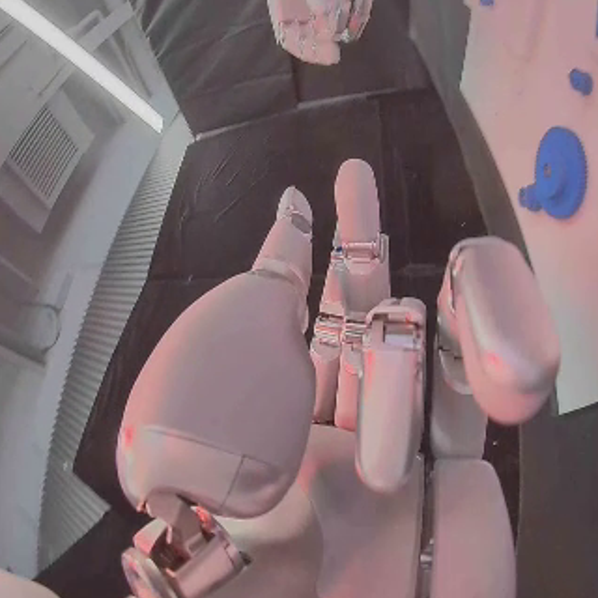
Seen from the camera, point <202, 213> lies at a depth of 41.3 inches.
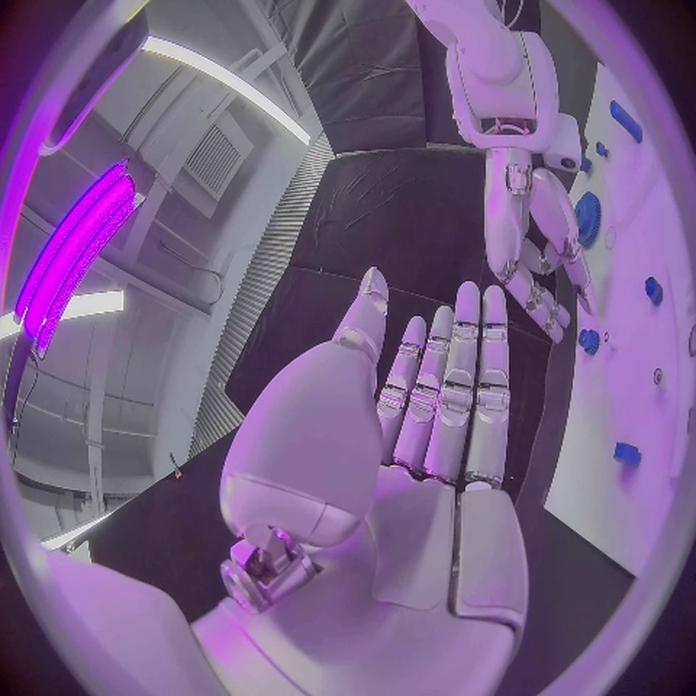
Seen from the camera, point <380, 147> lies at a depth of 39.4 inches.
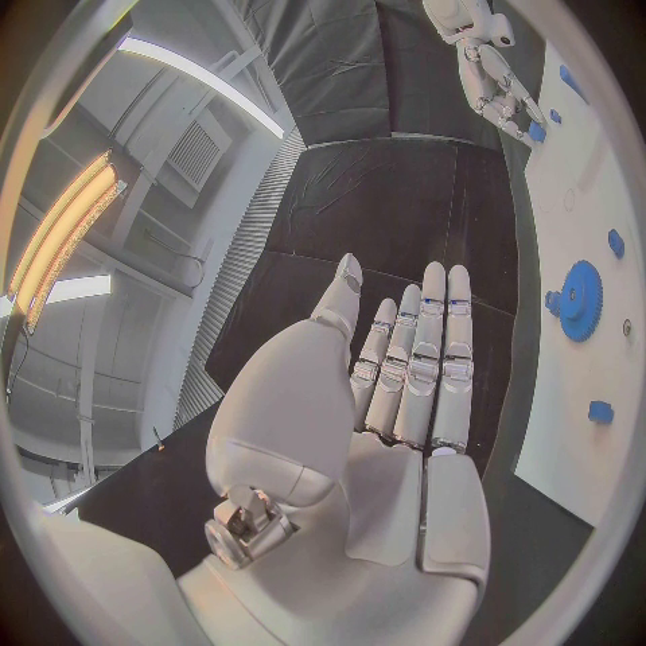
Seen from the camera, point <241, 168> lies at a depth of 58.3 inches.
